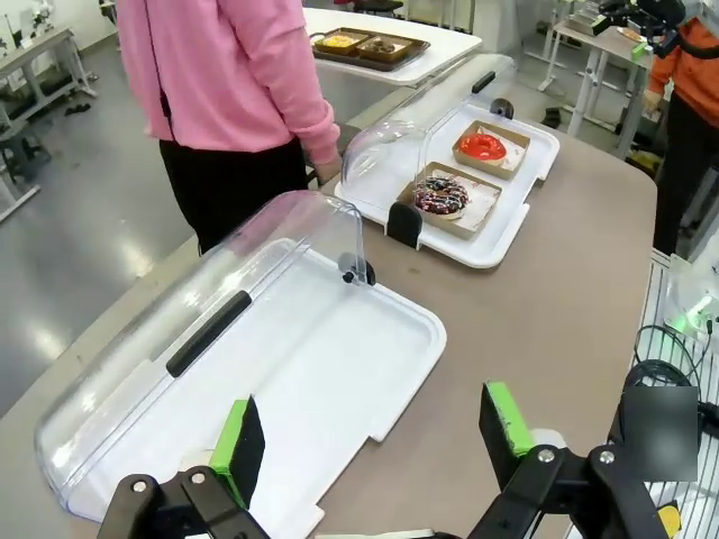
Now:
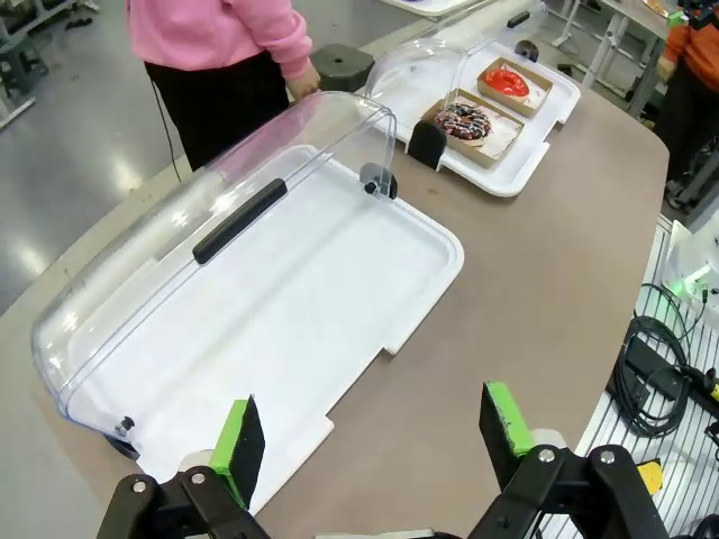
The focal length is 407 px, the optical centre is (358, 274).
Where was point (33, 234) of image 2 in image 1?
[45, 321]
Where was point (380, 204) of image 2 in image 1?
[360, 291]
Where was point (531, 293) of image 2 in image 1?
[520, 362]
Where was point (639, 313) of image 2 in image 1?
[643, 358]
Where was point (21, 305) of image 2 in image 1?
[37, 391]
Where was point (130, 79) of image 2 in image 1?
[134, 165]
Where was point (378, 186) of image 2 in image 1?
[355, 275]
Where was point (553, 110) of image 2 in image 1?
[532, 168]
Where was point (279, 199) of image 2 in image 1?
[248, 306]
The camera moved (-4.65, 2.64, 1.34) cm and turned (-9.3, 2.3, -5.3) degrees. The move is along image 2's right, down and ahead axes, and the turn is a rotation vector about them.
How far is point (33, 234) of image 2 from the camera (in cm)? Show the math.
In image 1: (45, 321)
Lens distortion: too large to triangulate
Estimated depth ≈ 156.1 cm
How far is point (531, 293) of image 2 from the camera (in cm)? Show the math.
In image 1: (520, 362)
Lens distortion: too large to triangulate
Estimated depth ≈ 51.5 cm
